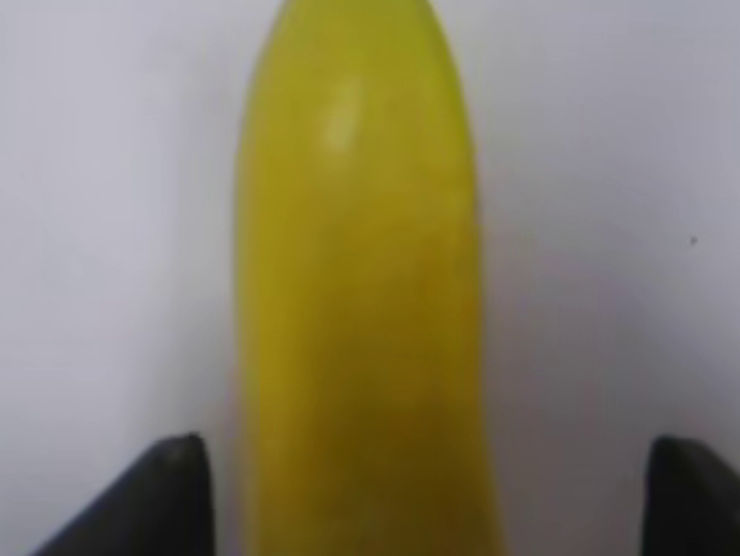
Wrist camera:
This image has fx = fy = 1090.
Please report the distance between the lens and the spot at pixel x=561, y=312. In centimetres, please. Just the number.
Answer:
18.5
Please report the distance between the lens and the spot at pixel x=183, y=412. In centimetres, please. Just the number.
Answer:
18.5
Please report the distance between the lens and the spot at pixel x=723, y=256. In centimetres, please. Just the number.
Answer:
18.5
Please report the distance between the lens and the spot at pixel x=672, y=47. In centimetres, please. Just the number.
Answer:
18.1
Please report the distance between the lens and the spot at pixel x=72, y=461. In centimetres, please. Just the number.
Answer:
18.5
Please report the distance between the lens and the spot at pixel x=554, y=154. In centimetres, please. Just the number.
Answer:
18.2
